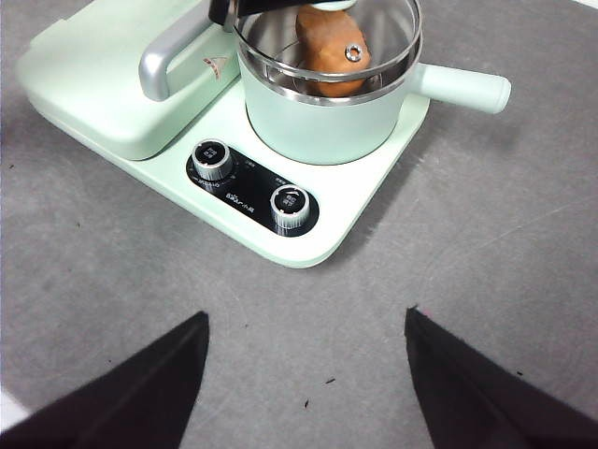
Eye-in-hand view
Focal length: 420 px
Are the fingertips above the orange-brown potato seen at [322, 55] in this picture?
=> no
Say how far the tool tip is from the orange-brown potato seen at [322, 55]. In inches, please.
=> about 11.2in
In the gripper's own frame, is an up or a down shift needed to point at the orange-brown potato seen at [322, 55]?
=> up
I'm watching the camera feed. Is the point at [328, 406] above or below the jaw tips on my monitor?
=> below
